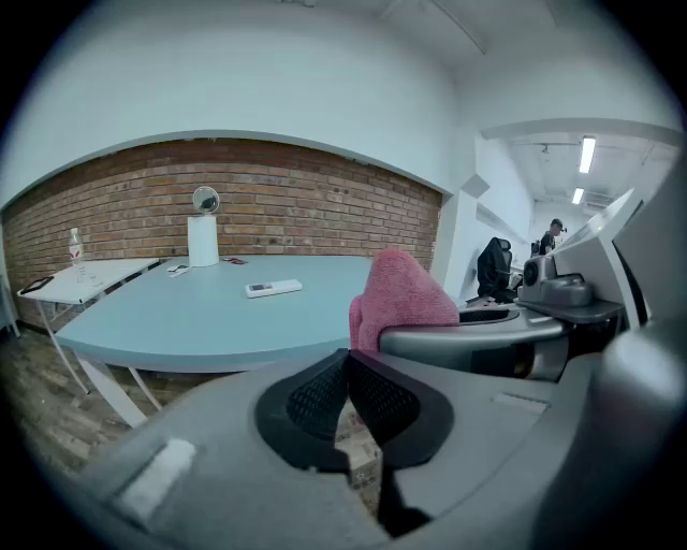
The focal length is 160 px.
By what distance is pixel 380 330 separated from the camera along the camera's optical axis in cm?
9.9

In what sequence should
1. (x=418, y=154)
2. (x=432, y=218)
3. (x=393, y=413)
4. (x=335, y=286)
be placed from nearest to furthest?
1. (x=393, y=413)
2. (x=335, y=286)
3. (x=418, y=154)
4. (x=432, y=218)

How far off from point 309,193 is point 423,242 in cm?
109.3

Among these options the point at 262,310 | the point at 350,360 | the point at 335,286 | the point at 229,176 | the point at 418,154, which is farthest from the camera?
the point at 418,154

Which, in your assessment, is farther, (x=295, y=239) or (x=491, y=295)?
(x=491, y=295)

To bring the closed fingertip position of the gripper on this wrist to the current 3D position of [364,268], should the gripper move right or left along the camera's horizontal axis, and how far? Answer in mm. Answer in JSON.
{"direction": "right", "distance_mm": 82}

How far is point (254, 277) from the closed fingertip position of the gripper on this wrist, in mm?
529

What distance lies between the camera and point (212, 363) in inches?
7.68

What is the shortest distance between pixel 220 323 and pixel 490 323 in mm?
389

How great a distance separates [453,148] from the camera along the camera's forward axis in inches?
46.95

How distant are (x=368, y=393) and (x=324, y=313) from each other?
287 mm

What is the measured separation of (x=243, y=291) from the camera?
414 millimetres

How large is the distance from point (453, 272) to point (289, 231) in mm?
1516

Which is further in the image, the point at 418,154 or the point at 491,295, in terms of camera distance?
the point at 491,295

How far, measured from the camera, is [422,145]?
102.2 centimetres

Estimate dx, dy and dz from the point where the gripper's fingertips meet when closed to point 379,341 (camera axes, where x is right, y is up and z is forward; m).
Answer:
(0.012, 0.011, -0.017)

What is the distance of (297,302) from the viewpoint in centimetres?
39.8

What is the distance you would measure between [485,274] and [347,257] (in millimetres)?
1963

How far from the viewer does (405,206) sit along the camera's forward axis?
48.80 inches

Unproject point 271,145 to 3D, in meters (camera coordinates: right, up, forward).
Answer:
(-0.429, 0.715, 0.736)

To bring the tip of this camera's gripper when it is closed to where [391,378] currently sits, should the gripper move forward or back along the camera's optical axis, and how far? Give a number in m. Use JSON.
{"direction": "back", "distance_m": 0.042}

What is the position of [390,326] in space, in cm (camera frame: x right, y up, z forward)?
(2.7, -3.4, 9.6)

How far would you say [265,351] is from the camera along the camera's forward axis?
0.230m

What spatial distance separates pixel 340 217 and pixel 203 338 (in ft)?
3.172

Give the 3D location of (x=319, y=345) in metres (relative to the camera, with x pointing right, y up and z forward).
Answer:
(-0.048, -0.130, 0.267)

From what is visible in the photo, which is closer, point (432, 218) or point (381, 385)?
point (381, 385)

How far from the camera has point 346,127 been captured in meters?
0.765
